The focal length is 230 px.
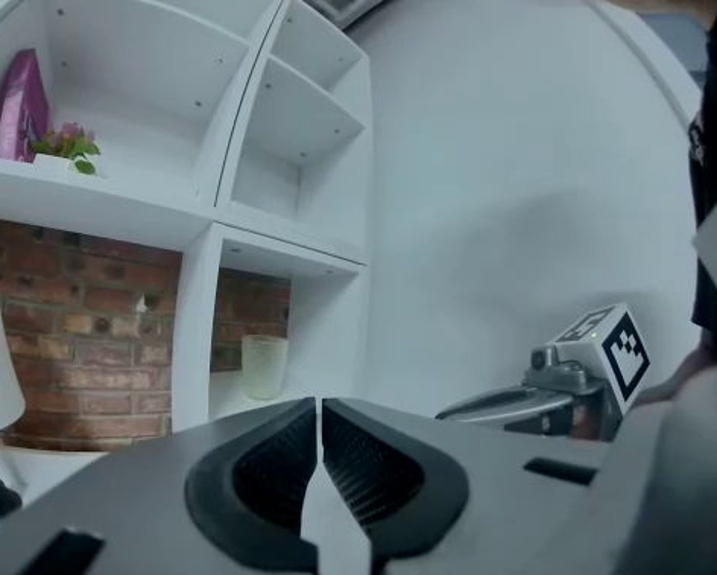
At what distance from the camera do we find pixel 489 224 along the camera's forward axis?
48.5cm

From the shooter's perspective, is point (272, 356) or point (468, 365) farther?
point (468, 365)

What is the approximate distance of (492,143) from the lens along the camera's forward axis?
484 millimetres

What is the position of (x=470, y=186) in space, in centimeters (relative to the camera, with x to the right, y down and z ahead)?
(27.3, -23.8, 51.6)

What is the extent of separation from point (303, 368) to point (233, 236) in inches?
14.13

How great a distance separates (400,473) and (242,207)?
29.0 cm

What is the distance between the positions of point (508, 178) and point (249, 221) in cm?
54.2

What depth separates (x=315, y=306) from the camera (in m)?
0.495

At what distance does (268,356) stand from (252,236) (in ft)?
0.592

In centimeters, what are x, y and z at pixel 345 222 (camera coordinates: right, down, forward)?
(-2.5, -13.7, 47.7)

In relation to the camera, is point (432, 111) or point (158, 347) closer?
point (158, 347)

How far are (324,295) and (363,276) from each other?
0.102 meters

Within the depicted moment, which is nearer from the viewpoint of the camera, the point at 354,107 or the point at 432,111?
the point at 354,107

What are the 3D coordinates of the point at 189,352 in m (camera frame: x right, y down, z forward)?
(-0.210, 0.083, 0.233)

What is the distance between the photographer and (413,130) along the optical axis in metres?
0.621

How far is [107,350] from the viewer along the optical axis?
28.6 cm

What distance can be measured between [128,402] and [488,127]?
41.83 inches

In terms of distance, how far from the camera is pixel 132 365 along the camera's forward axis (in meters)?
0.326

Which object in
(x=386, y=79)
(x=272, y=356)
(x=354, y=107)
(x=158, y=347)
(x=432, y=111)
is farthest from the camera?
(x=386, y=79)

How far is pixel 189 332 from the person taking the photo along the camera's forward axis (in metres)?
0.240

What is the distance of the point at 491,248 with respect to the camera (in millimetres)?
479

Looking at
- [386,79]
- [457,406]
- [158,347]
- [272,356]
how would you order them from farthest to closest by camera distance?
1. [386,79]
2. [158,347]
3. [272,356]
4. [457,406]

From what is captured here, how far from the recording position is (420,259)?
1.899 ft
